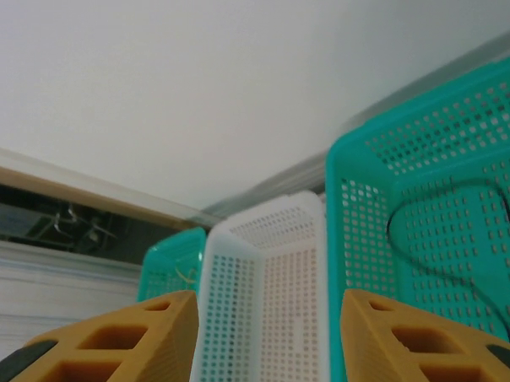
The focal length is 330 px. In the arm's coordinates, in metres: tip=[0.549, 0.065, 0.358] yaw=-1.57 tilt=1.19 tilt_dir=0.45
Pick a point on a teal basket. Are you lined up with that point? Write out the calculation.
Teal basket: at (474, 128)
Where the gripper would land if lowered straight down: right of the picture
Error right in the picture ≈ 0.015 m (as if seen from straight overhead; perspective puts the point's pixel left of the landing spot)
Error up in the picture ≈ 0.221 m
Picture right, in the arm's axes = (cos(yaw), sin(yaw)) = (cos(-1.57), sin(-1.57)) = (0.001, -1.000)
Picture up, in the arm's axes = (-sin(yaw), cos(yaw)) = (1.000, 0.001)
Move = error right × picture right + error up × picture up = 0.015 × (0.001, -1.000) + 0.221 × (1.000, 0.001) = (0.221, -0.015) m
Goal = tip + move = (0.549, 0.065) + (0.221, -0.015) = (0.770, 0.050) m
Distance to move = √(0.221² + (-0.015)²) = 0.222 m
Lined up (within 0.02 m)? 0.222 ≥ 0.02, so no
